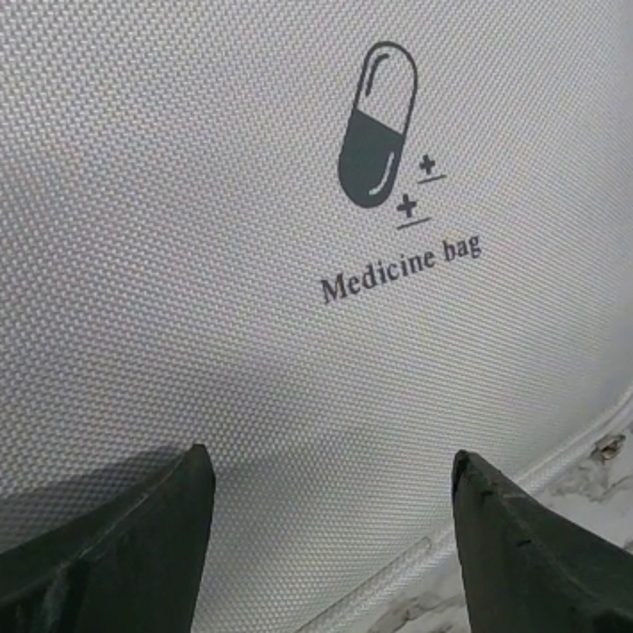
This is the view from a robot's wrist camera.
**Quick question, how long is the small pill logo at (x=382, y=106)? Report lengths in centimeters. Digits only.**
3.9

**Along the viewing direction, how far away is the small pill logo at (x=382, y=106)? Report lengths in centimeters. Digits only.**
16.5

